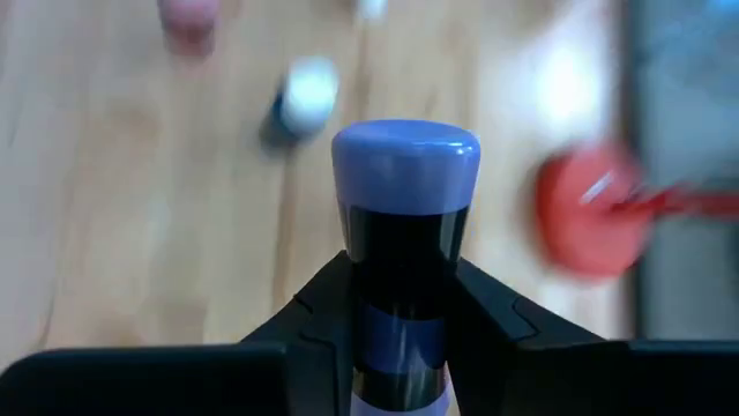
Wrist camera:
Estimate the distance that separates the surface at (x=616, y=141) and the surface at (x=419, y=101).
Looks like 0.271m.
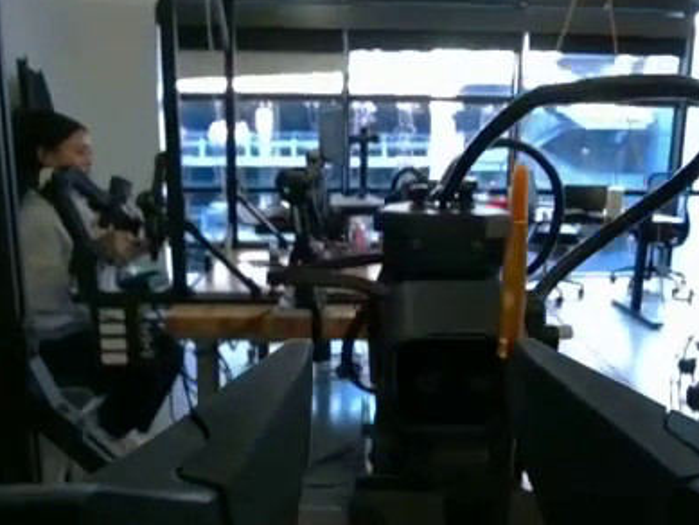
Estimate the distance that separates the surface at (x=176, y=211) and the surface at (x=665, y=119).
Looks like 3.953m.
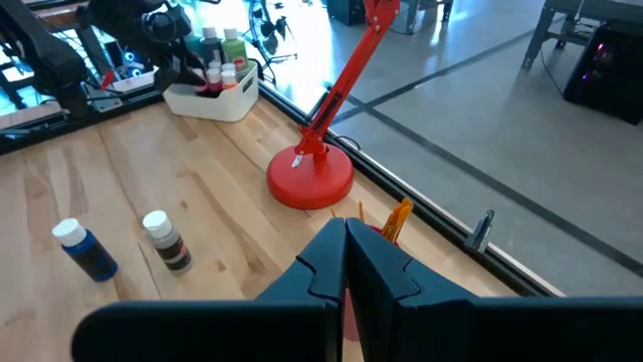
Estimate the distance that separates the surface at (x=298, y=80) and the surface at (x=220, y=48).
Looks like 2.020m.
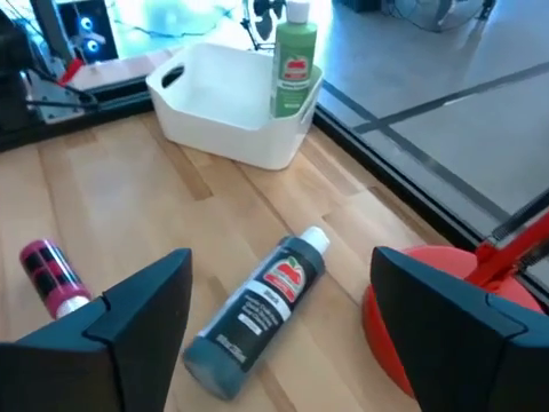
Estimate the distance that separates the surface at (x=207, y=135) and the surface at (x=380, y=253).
Looks like 0.375m.
